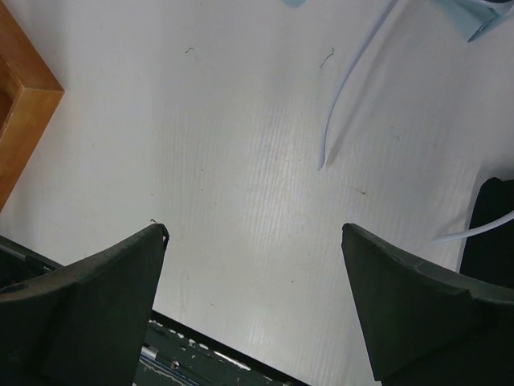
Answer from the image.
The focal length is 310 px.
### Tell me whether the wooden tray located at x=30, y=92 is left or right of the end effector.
Left

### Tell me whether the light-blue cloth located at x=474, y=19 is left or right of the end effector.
Right

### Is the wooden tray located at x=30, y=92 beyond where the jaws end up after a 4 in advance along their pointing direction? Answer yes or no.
Yes

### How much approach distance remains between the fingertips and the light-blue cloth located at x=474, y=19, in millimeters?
130 mm

